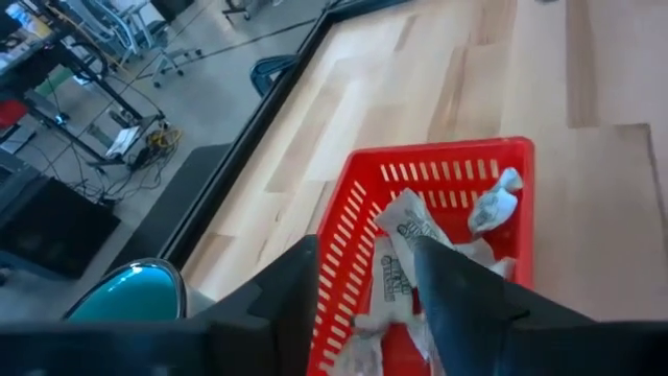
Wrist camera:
> What is the forward (approach-axis) distance from the jaw tips to the basket near (451, 170)? Measure in millimeters.
106 millimetres.
> Is the basket near (451, 170) further left than the gripper is? Answer yes or no.
No.
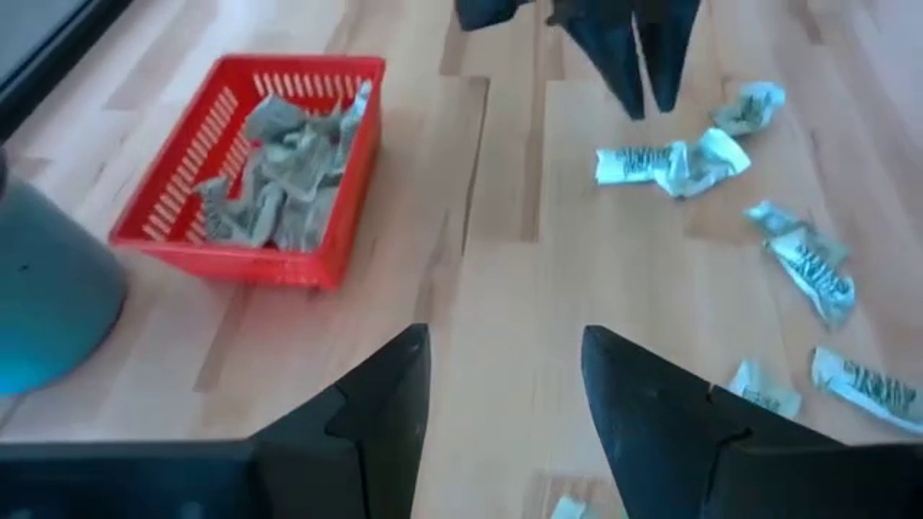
> What is the forward (approach-axis) distance from the jaw tips to the red basket near (159, 229)? Measure in millimeters.
146 millimetres.
> Is the red basket near (159, 229) further left than the gripper is? Answer yes or no.
Yes.
